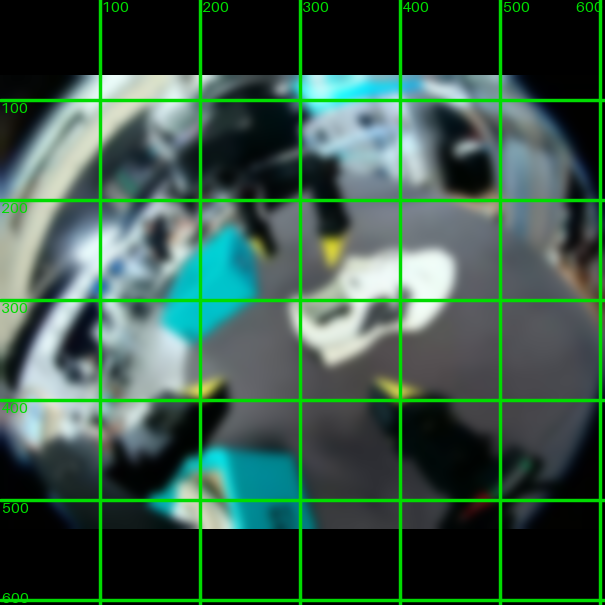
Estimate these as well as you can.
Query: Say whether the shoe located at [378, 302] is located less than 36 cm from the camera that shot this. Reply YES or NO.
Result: YES
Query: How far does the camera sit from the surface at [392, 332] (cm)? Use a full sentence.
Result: The estimated depth of the surface at [392, 332] from the camera is 29.8 cm.
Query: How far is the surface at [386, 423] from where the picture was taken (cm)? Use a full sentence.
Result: Along the camera's viewing axis, the surface at [386, 423] is 7.7 cm out.
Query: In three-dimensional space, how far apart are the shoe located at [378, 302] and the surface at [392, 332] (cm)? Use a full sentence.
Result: Between the shoe located at [378, 302] and the surface at [392, 332], the distance is 8.0 cm.
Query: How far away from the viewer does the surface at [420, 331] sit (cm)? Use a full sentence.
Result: From the viewpoint of this photo, the surface at [420, 331] is 27.4 cm away.
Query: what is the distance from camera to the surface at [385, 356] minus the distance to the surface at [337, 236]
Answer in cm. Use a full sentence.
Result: The surface at [385, 356] is more remote from the camera than the surface at [337, 236] by 12.3 cm.
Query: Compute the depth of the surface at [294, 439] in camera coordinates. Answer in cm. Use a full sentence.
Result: From where the picture was taken, the surface at [294, 439] is about 26.8 cm away.
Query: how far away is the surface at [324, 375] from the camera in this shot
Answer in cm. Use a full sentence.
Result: Along the camera's viewing axis, the surface at [324, 375] is 31.8 cm out.
